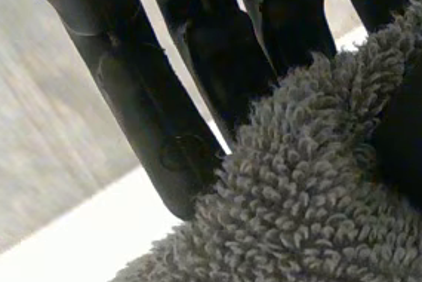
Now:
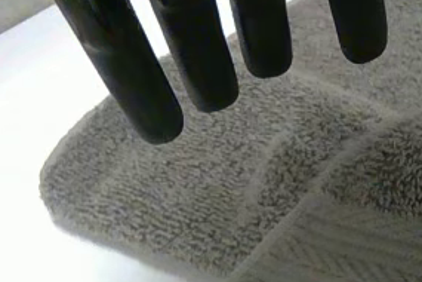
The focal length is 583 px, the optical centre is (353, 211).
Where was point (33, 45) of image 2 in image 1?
out of view
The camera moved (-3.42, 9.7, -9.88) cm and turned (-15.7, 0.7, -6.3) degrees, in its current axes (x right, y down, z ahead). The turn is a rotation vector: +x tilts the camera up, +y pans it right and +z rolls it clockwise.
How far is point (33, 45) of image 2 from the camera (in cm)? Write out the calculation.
Same point in image 1: out of view, so can't triangulate
Depth by eye ≈ 55.3 cm
